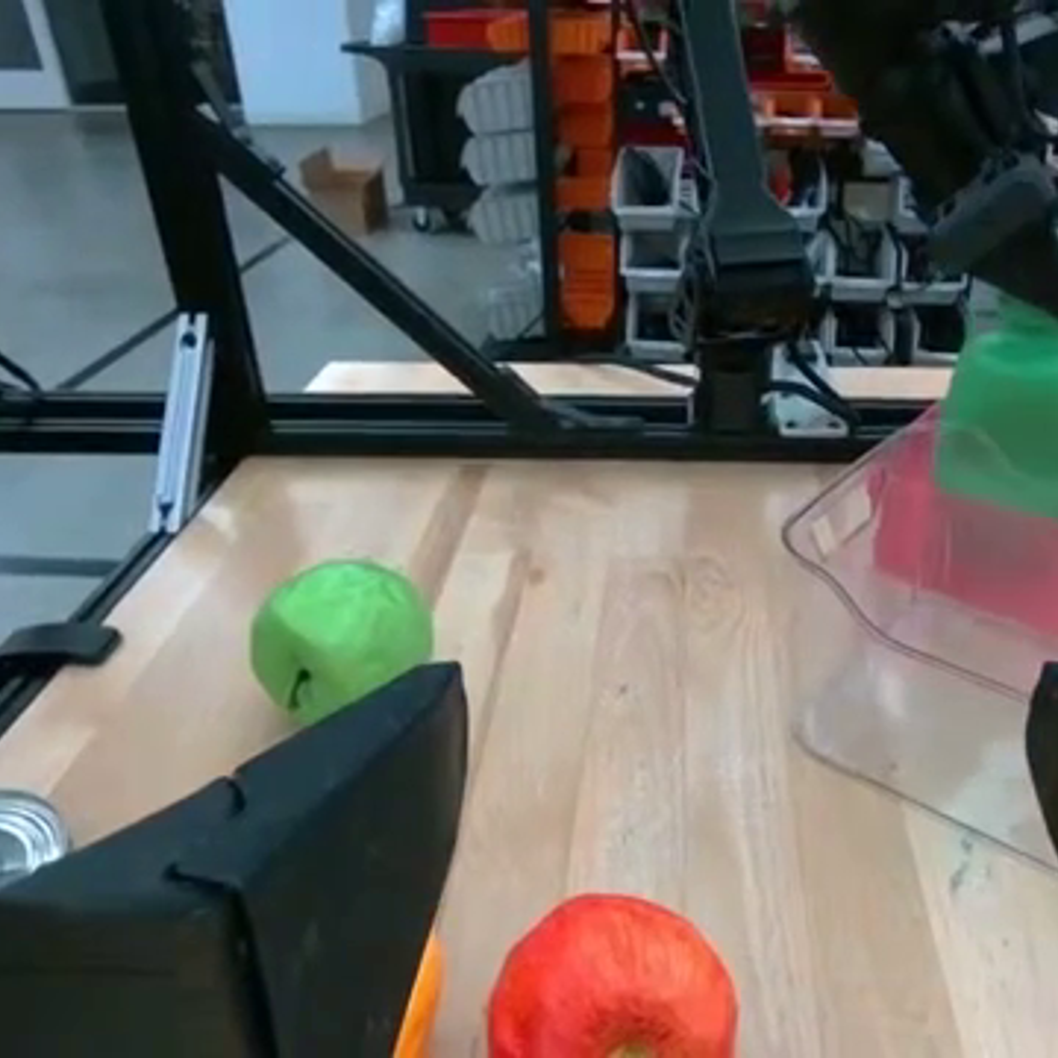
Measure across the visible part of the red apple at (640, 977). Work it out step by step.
Physical span ≈ 6.6 cm
Endpoints: (501, 977), (727, 977)
Span in pixels = 727 − 501 = 226 px
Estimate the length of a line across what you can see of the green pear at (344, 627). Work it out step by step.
Physical span ≈ 8.0 cm
Endpoints: (257, 675), (414, 589)
Span in pixels = √((414 − 257)² + (675 − 589)²) = 179 px
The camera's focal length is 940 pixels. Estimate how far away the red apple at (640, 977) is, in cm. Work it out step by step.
Depth = focal length × physical span ÷ span in pixels = 940 × 6.6 ÷ 226 = 27.5 cm
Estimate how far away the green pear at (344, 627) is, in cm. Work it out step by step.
Depth = focal length × physical span ÷ span in pixels = 940 × 8.0 ÷ 179 = 42.0 cm
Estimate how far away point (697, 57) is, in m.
0.617
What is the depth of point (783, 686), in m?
0.476
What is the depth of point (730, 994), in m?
0.268
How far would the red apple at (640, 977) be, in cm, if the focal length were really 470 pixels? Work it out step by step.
Depth = focal length × physical span ÷ span in pixels = 470 × 6.6 ÷ 226 = 13.7 cm
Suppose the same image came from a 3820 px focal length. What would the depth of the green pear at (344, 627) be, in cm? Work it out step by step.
Depth = focal length × physical span ÷ span in pixels = 3820 × 8.0 ÷ 179 = 170.7 cm
